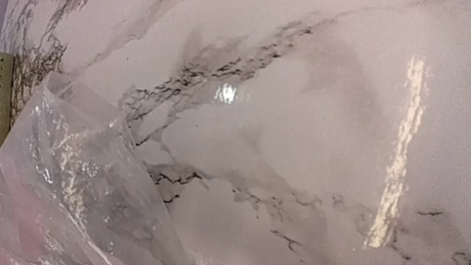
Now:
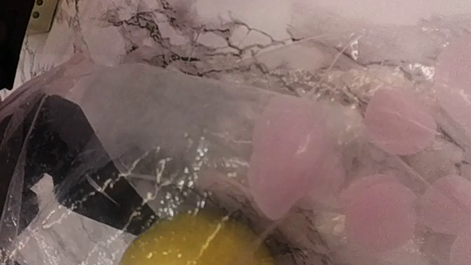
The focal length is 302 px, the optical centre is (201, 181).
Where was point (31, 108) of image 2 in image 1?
moved
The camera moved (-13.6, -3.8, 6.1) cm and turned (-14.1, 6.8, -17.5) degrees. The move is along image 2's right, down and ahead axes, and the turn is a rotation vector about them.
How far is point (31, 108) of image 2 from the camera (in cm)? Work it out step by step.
Same point in image 1: it moved, so can't triangulate
Depth ~ 12.8 cm
